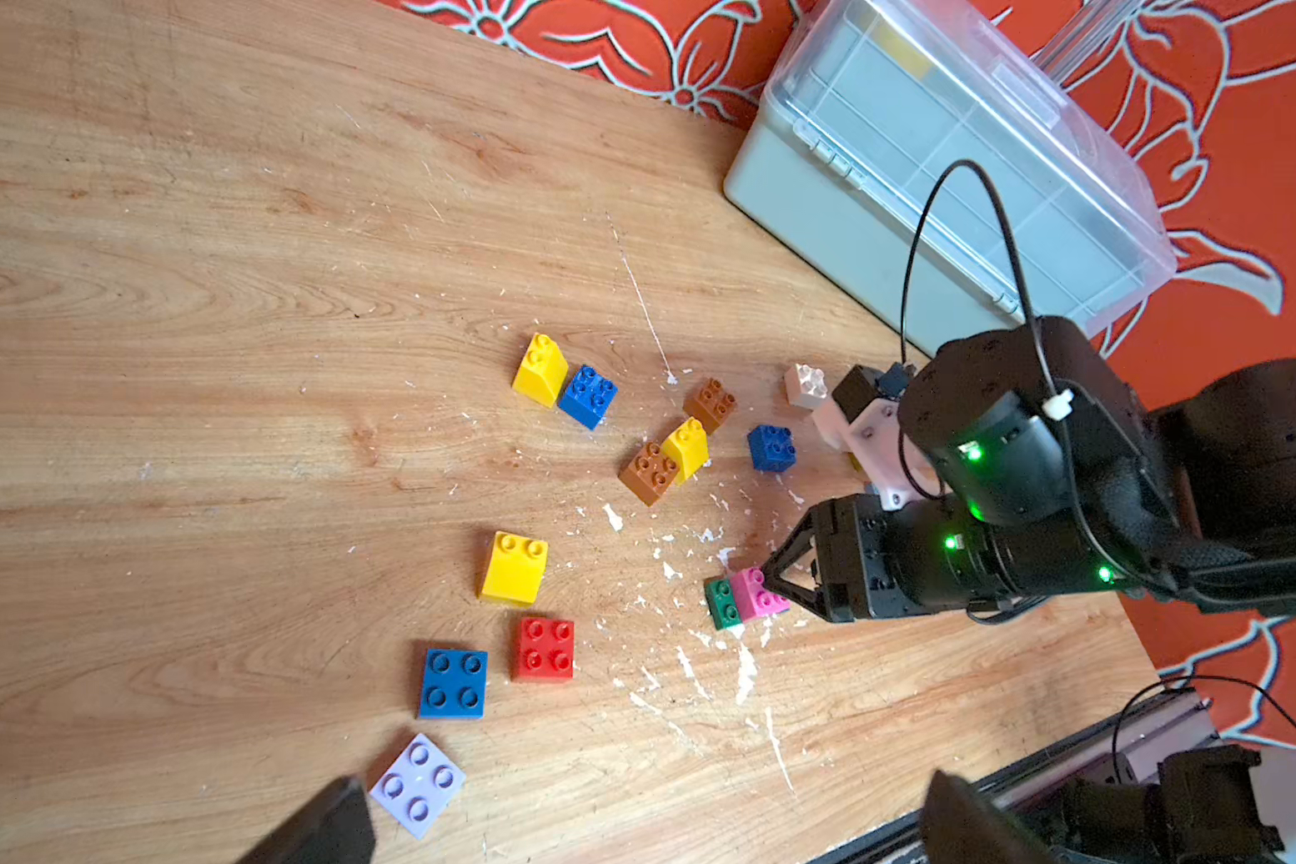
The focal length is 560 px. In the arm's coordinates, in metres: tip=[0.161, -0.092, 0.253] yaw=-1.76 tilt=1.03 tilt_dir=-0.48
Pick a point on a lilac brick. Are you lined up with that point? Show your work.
Lilac brick: at (424, 780)
Spot straight below the gripper: (445, 804)
Gap right in the picture ≈ -0.011 m
Gap up in the picture ≈ 0.010 m
Picture right, in the arm's axes = (cos(yaw), sin(yaw)) = (cos(-1.76), sin(-1.76)) = (-0.188, -0.982)
Picture up, in the arm's axes = (-sin(yaw), cos(yaw)) = (0.982, -0.188)
Move = gap right × picture right + gap up × picture up = -0.011 × (-0.188, -0.982) + 0.010 × (0.982, -0.188) = (0.012, 0.009) m
New position = tip + move = (0.161, -0.092) + (0.012, 0.009) = (0.173, -0.083) m
Length of the move = √(0.012² + 0.009²) = 0.015 m
Lined up (within 0.02 m)? 0.015 < 0.02, so yes
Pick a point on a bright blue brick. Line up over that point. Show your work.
Bright blue brick: at (458, 669)
Spot straight below the gripper: (445, 804)
Gap right in the picture ≈ -0.002 m
Gap up in the picture ≈ 0.060 m
Picture right, in the arm's axes = (cos(yaw), sin(yaw)) = (cos(-1.76), sin(-1.76)) = (-0.188, -0.982)
Picture up, in the arm's axes = (-sin(yaw), cos(yaw)) = (0.982, -0.188)
Move = gap right × picture right + gap up × picture up = -0.002 × (-0.188, -0.982) + 0.060 × (0.982, -0.188) = (0.059, -0.009) m
New position = tip + move = (0.161, -0.092) + (0.059, -0.009) = (0.220, -0.101) m
Length of the move = √(0.059² + (-0.009)²) = 0.060 m
Lined up before moving (within 0.02 m)? 0.060 ≥ 0.02, so no
